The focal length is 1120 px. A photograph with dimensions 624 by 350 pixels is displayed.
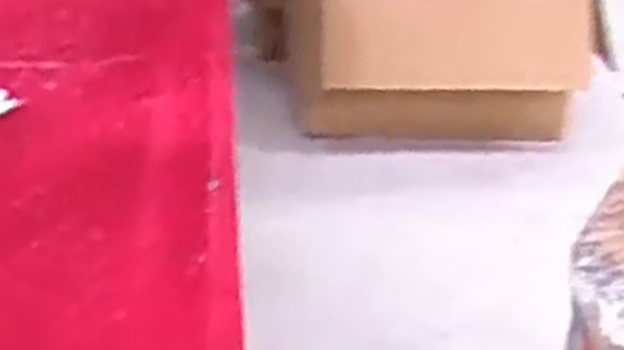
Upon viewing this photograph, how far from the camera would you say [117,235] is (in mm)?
825

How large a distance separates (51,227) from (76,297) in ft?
0.373

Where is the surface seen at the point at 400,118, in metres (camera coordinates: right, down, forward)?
(0.222, -0.142, 2.869)

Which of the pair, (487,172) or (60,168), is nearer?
(60,168)

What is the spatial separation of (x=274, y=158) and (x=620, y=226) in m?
1.489

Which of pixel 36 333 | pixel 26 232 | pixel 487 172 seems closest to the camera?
pixel 36 333

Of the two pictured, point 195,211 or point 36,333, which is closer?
point 36,333

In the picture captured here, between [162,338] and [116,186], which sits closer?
[162,338]

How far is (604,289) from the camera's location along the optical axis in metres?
1.193

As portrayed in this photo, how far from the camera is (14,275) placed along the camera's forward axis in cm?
76.4

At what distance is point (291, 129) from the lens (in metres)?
2.833

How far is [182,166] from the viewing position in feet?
3.078

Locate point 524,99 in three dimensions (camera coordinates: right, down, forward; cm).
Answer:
(53.1, -19.1, 285.9)

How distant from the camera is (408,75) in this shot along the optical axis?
278.1cm

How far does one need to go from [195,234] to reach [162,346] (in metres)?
0.121

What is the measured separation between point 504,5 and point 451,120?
355 millimetres

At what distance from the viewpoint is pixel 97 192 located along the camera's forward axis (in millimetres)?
895

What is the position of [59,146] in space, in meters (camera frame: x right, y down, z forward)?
(-0.213, -0.024, 0.931)

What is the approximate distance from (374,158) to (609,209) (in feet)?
5.241

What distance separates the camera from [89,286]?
76.5cm

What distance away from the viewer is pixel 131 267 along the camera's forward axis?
0.795m

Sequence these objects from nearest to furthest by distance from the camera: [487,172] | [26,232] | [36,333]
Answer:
[36,333] < [26,232] < [487,172]

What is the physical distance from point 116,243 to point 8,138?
0.177 metres
